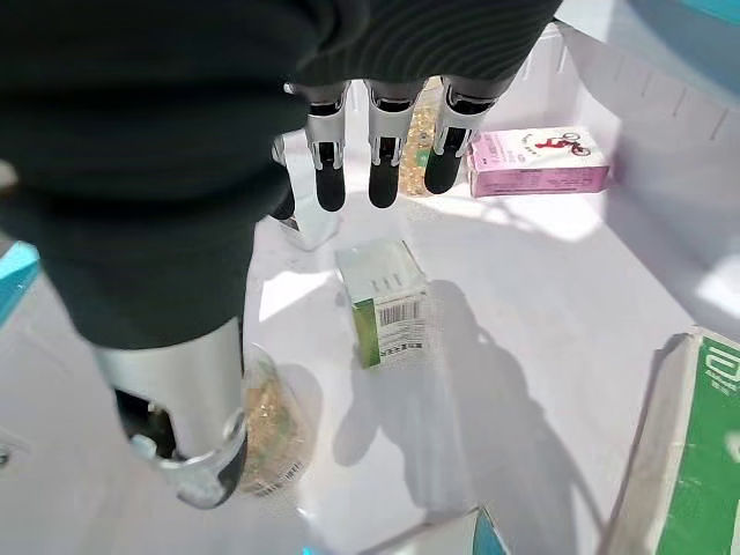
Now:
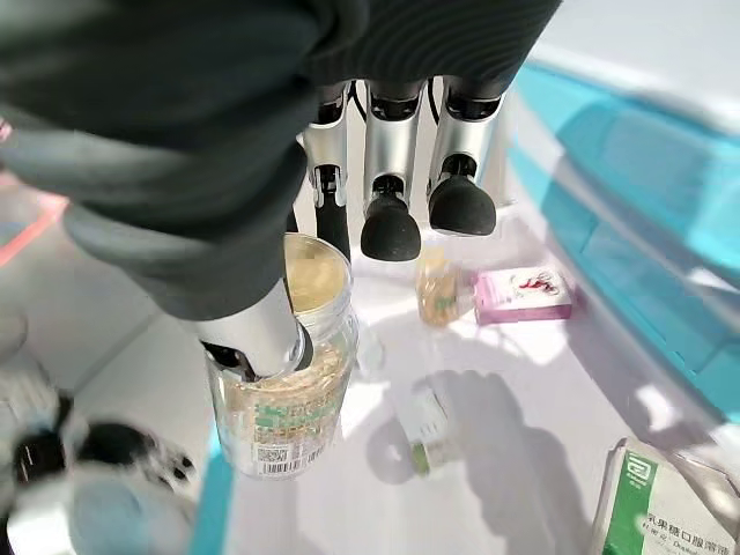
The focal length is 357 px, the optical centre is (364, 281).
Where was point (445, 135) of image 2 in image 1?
moved
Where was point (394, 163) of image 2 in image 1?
moved
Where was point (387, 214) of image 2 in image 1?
moved
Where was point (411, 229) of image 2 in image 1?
moved
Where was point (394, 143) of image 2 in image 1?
moved
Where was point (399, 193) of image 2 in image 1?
moved
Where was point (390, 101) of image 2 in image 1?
on the gripper
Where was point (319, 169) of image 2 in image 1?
on the gripper
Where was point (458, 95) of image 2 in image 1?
on the gripper
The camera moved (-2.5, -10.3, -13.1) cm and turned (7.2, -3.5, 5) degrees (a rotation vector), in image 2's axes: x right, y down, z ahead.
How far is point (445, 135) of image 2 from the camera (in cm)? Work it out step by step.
In image 1: it moved, so can't triangulate
Depth ≈ 11.2 cm
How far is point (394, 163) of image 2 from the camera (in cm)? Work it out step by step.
In image 1: it moved, so can't triangulate
Depth ≈ 12.2 cm
